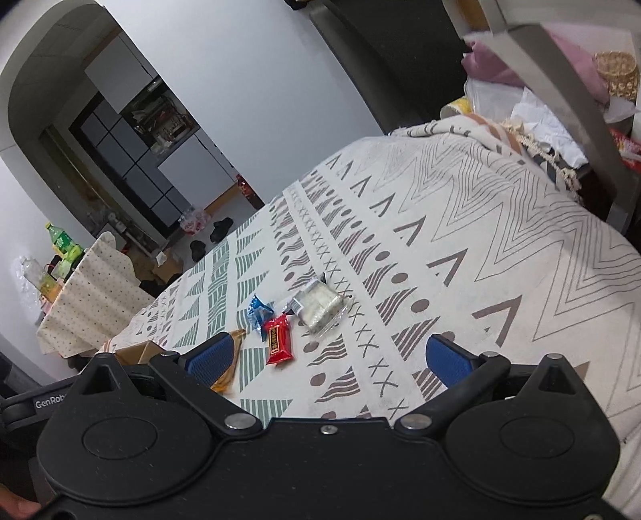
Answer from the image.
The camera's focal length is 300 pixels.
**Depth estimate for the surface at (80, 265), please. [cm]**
about 82 cm

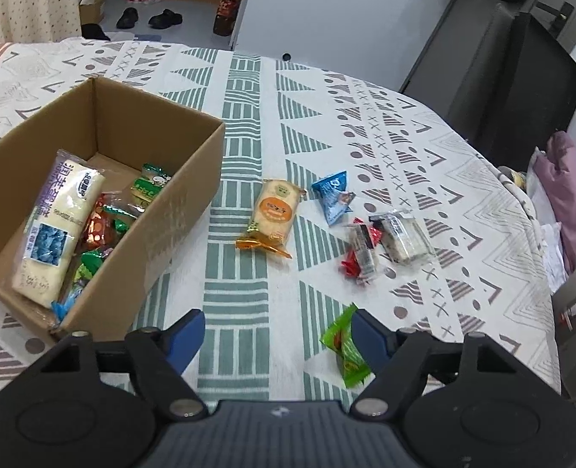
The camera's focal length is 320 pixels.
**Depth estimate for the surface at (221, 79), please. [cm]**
about 48 cm

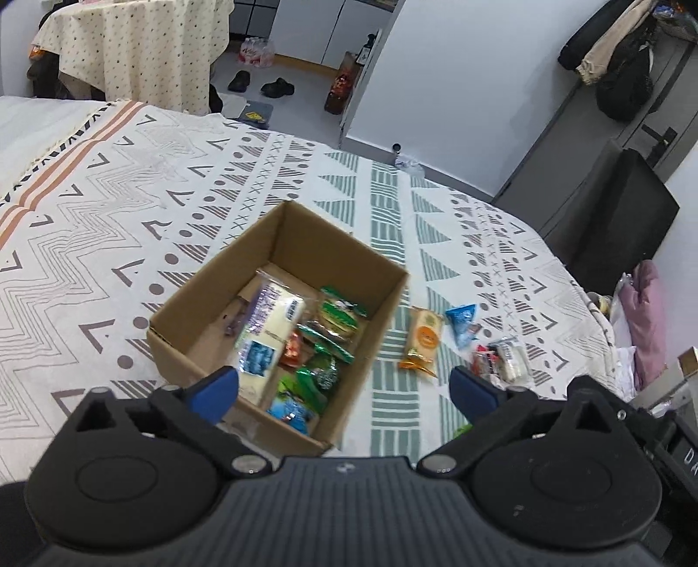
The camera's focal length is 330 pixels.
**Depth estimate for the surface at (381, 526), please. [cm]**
about 4 cm

